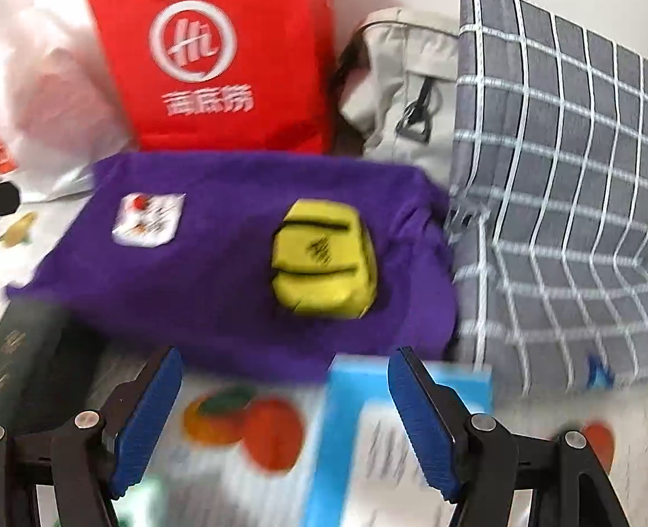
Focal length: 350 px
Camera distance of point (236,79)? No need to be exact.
28cm
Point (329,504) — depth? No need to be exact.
13cm
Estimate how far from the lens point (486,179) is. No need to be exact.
24cm
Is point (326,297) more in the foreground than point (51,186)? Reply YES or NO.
YES
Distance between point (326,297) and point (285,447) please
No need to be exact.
10cm
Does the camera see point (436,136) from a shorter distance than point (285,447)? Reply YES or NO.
NO
